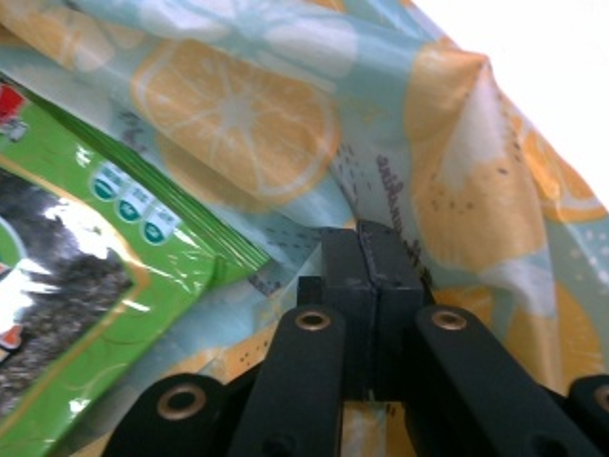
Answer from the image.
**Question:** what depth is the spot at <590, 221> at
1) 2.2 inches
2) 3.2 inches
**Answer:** 2) 3.2 inches

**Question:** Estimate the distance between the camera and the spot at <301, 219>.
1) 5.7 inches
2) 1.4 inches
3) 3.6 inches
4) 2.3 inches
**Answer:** 3) 3.6 inches

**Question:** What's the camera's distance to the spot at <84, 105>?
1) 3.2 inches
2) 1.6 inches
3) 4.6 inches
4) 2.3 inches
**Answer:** 3) 4.6 inches

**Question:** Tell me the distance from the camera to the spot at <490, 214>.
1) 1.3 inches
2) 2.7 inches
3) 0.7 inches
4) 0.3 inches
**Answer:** 2) 2.7 inches

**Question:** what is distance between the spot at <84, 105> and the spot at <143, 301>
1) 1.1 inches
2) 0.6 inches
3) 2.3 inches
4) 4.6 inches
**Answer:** 3) 2.3 inches

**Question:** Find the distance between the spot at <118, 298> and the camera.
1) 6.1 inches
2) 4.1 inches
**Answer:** 2) 4.1 inches

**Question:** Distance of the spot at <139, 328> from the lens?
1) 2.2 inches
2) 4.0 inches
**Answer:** 2) 4.0 inches

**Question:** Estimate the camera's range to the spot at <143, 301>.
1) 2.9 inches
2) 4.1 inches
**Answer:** 2) 4.1 inches

